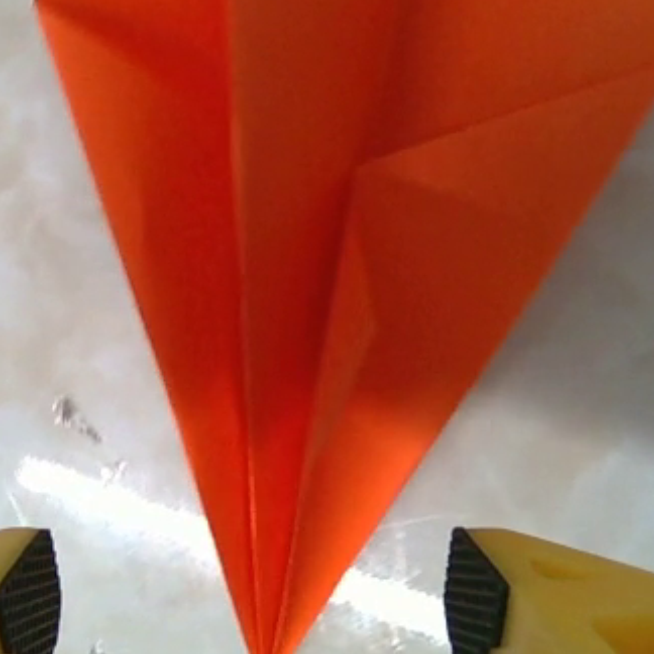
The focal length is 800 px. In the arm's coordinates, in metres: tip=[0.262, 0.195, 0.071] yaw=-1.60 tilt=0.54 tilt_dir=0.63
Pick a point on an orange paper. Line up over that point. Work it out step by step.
Orange paper: at (354, 11)
Where the gripper would land: (339, 468)
Error right in the image ≈ 0.005 m
Error up in the image ≈ 0.073 m
Image right, in the arm's axes = (cos(yaw), sin(yaw)) = (cos(-1.60), sin(-1.60)) = (-0.029, -1.000)
Image up, in the arm's axes = (-sin(yaw), cos(yaw)) = (1.000, -0.029)
Move = error right · image right + error up · image up = 0.005 · (-0.029, -1.000) + 0.073 · (1.000, -0.029) = (0.073, -0.007) m
Goal = tip + move = (0.262, 0.195) + (0.073, -0.007) = (0.335, 0.188) m
Length of the move = √(0.073² + (-0.007)²) = 0.073 m
Lined up already (within 0.02 m)? 0.073 ≥ 0.02, so no
